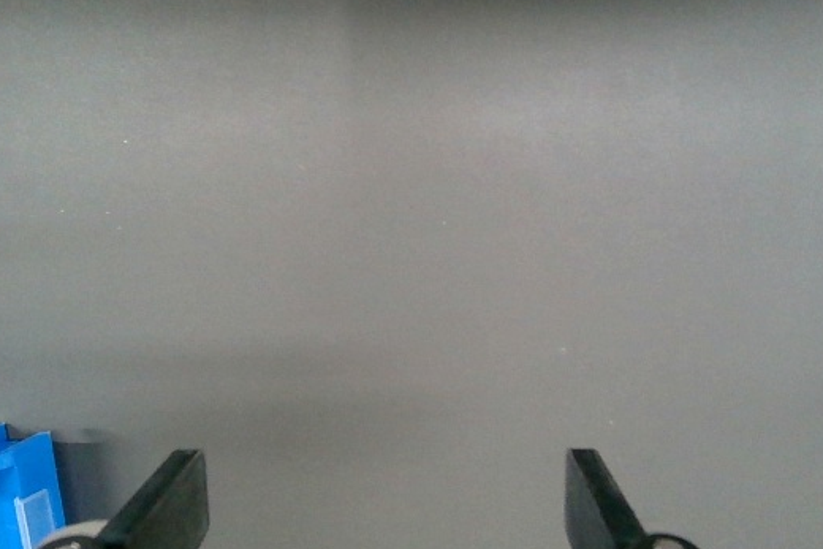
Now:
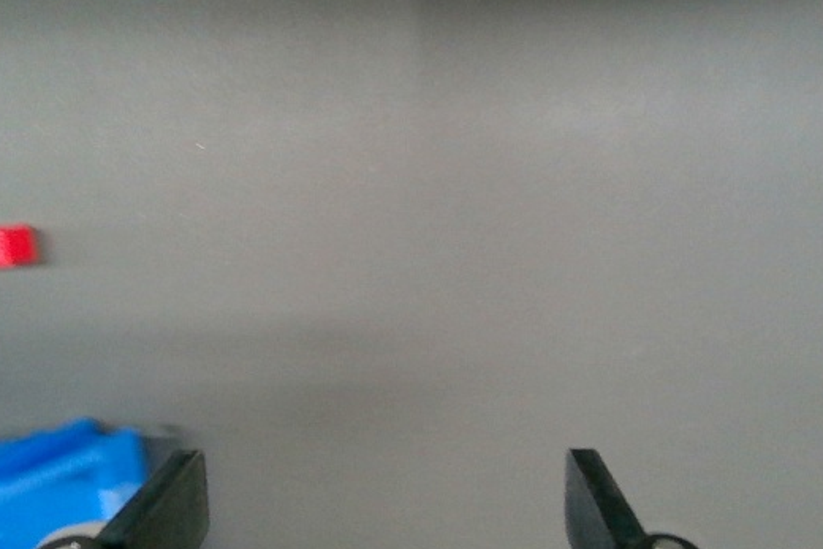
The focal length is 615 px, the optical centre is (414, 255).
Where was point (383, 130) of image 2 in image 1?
[313, 128]
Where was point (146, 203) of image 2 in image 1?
[68, 199]
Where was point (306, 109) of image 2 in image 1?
[235, 106]
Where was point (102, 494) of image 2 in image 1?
[18, 503]
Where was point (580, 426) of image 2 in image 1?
[509, 423]
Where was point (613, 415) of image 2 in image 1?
[541, 412]
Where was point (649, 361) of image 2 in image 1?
[576, 358]
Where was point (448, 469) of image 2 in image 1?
[379, 469]
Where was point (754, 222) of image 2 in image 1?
[673, 221]
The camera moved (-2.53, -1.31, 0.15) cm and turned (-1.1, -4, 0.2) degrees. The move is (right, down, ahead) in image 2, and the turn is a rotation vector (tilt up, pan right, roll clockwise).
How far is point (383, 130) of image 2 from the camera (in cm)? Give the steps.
In image 1: (313, 128)
Lens distortion: small
Without the rotation = (313, 128) rotated by (1.1, 4, -0.2) degrees = (356, 117)
Shift in x = 356 - 383 = -27 px
Pixels from centre = 356 - 414 = -58 px
Depth = (focal length * move right - pixels from centre * move ahead) / shift = (615 * (-2.53) - (-58) * 0.15) / (-27) = (-1555.95 - (-8.7)) / (-27) = -1547.25 / (-27) = 57.3 cm
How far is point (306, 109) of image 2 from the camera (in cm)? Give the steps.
In image 1: (235, 106)
Lens distortion: small
Without the rotation = (235, 106) rotated by (1.1, 4, -0.2) degrees = (279, 97)
Shift in x = 279 - 306 = -27 px
Pixels from centre = 279 - 414 = -135 px
Depth = (focal length * move right - pixels from centre * move ahead) / shift = (615 * (-2.53) - (-135) * 0.15) / (-27) = (-1555.95 - (-20.25)) / (-27) = -1535.7 / (-27) = 56.9 cm
